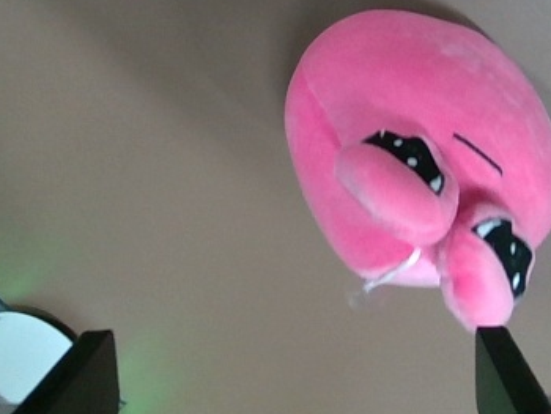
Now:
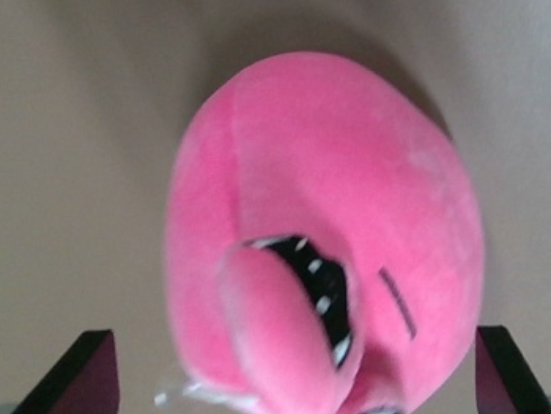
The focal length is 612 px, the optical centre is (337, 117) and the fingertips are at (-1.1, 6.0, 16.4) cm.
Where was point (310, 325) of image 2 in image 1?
[405, 171]
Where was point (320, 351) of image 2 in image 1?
[418, 185]
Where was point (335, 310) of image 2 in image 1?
[424, 163]
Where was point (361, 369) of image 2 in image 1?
[462, 198]
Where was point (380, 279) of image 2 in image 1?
[456, 140]
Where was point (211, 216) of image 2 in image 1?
[323, 154]
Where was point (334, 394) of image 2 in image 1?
[441, 209]
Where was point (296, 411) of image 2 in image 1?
[418, 227]
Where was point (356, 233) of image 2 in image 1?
[424, 116]
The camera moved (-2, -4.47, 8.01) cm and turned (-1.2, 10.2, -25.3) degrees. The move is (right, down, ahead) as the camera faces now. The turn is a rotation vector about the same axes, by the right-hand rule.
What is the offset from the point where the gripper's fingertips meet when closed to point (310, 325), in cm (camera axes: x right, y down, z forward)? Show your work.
In image 1: (405, 171)
Lens distortion: small
With the camera's turn undone = (405, 171) rotated by (1.2, -10.2, 25.3) degrees = (272, 159)
Disparity in y = 159 - 325 = -166 px
Pixels from centre = 159 - 117 = 42 px
Depth = (focal length * move down - pixels from centre * move ahead) / disparity = (612 * (-4.47) - 42 * 8.01) / (-166) = (-2735.64 - 336.42) / (-166) = -3072.06 / (-166) = 18.5 cm
Right of the camera = (x - centre x) * depth / focal length = (310 - 337) * 18.5 / 612 = -0.8 cm
Down from the camera = (y - centre y) * depth / focal length = (325 - 117) * 18.5 / 612 = 6.3 cm
From the fingertips = (right, down, depth) - fingertips = (-0.8, 6.3, 18.5) - (-1.1, 6.0, 16.4) = (0.3, 0.3, 2.1) cm
If I closed now, would that point be between the fingertips? no
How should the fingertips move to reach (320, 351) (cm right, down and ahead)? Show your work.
In image 1: (418, 185)
Lens distortion: small
With the camera's turn undone = (418, 185) rotated by (1.2, -10.2, 25.3) degrees = (278, 176)
Disparity in y = 176 - 351 = -175 px
Pixels from centre = 176 - 117 = 59 px
Depth = (focal length * move down - pixels from centre * move ahead) / disparity = (612 * (-4.47) - 59 * 8.01) / (-175) = (-2735.64 - 472.59) / (-175) = -3208.23 / (-175) = 18.3 cm
Right of the camera = (x - centre x) * depth / focal length = (320 - 337) * 18.3 / 612 = -0.5 cm
Down from the camera = (y - centre y) * depth / focal length = (351 - 117) * 18.3 / 612 = 7.0 cm
From the fingertips = (right, down, depth) - fingertips = (-0.5, 7.0, 18.3) - (-1.1, 6.0, 16.4) = (0.6, 1.0, 1.9) cm
If I closed now, would that point be between the fingertips? no
